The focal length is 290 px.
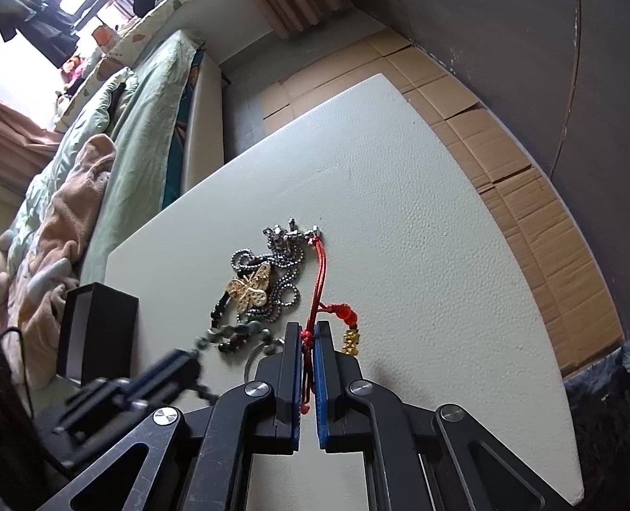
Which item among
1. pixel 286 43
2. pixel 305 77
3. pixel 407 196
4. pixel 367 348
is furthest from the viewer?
pixel 286 43

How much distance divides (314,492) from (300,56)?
1.504 m

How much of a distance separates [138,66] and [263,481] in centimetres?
169.3

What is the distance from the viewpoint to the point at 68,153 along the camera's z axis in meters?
0.648

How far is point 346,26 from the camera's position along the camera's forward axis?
1122mm

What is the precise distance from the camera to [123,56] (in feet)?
3.585

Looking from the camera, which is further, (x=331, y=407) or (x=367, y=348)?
(x=367, y=348)

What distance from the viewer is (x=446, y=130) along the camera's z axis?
68.5cm

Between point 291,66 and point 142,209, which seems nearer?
point 142,209

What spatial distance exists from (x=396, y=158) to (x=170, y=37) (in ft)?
4.880

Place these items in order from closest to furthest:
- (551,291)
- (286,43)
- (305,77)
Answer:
(551,291) < (305,77) < (286,43)

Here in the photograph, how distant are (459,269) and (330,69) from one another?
1.155m

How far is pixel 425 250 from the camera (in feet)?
0.540

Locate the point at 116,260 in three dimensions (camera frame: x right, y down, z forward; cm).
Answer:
(-28.0, 0.6, 34.8)

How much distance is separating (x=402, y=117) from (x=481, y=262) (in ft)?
0.424

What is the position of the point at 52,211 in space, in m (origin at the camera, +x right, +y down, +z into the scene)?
(-0.566, -0.096, 0.440)

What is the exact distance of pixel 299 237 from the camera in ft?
0.679

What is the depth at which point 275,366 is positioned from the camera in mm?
91

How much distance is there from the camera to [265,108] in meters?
1.113

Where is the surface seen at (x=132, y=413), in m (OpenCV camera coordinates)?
(-0.100, 0.088, 0.122)

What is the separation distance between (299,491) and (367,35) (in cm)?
144.4

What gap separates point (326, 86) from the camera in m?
0.988

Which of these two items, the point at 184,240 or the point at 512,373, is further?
the point at 184,240
